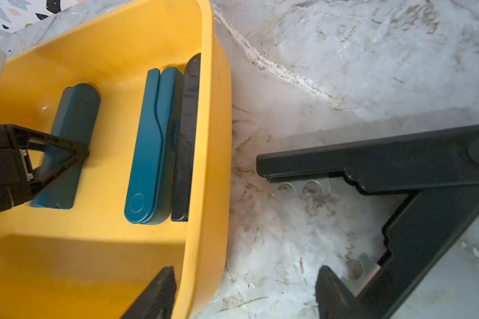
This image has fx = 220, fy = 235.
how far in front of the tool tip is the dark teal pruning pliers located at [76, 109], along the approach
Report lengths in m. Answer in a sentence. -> The axial distance from the jaws to the dark teal pruning pliers located at [76, 109] is 0.187 m.
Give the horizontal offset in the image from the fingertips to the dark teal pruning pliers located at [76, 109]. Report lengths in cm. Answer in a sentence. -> For the fingers to line up with the dark teal pruning pliers located at [76, 109], the hand should shift 19.8 cm to the left.
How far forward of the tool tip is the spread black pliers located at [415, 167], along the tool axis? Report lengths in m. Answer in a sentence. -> Depth-wise, along the approach, the spread black pliers located at [415, 167] lies in front of the fingers by 0.046 m.
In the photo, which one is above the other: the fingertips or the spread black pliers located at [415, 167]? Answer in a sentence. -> The spread black pliers located at [415, 167] appears above the fingertips in the photo.
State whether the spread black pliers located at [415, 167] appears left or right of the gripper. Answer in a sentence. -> With respect to the fingers, the spread black pliers located at [415, 167] is located on the right.
